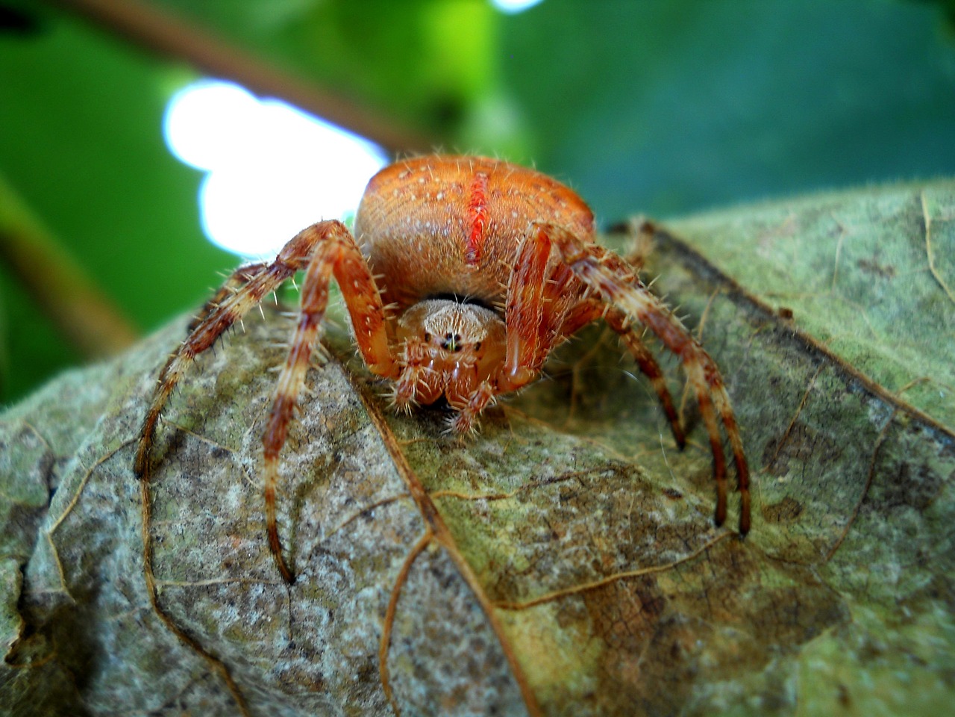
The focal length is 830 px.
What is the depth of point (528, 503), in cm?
2.7
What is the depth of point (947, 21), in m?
0.046
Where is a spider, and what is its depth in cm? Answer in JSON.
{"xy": [459, 304], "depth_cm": 3.4}
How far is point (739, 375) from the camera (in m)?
0.031
